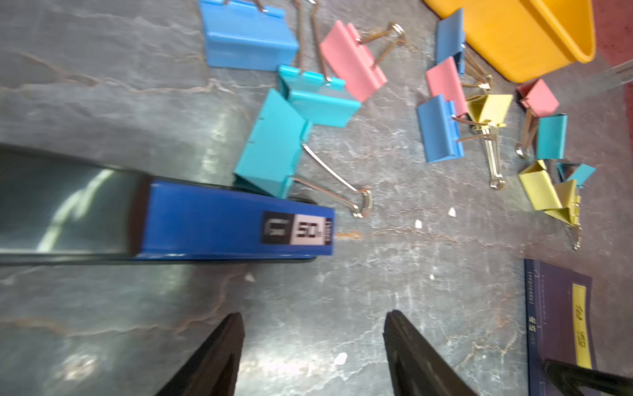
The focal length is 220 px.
From the hand's current position, the teal binder clip near (552, 125) is to the right.
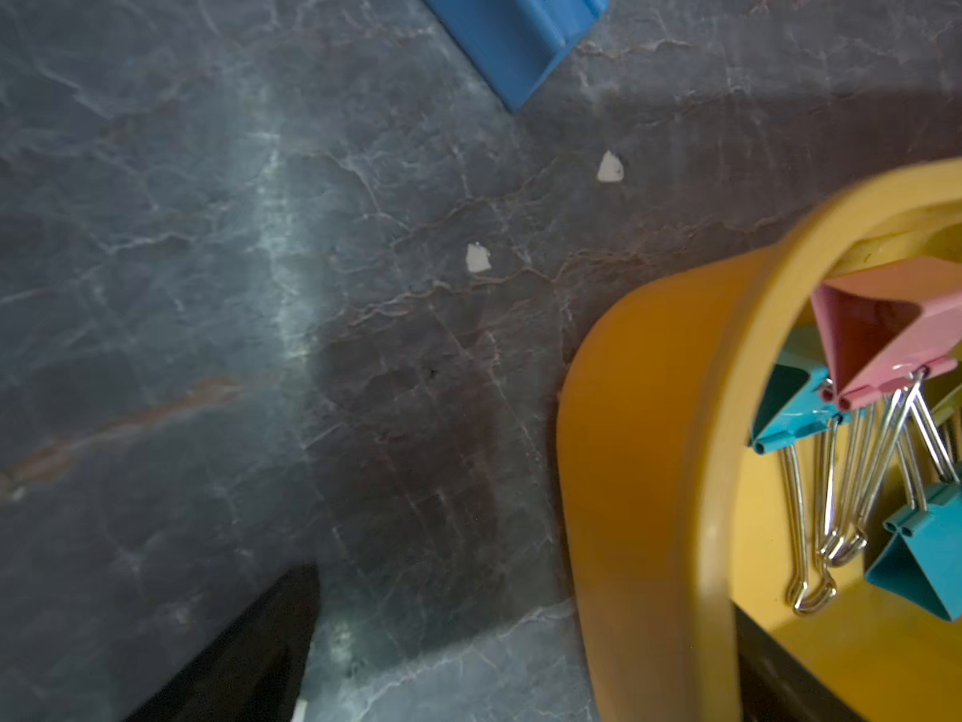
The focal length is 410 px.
From the hand's current position, the pink clip near (952, 294) is to the right.
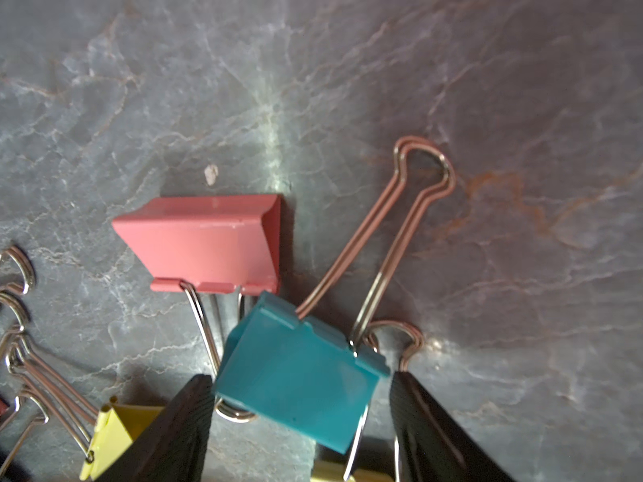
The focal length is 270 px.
From the hand's current position, the yellow binder clip near (325, 467) is to the right.
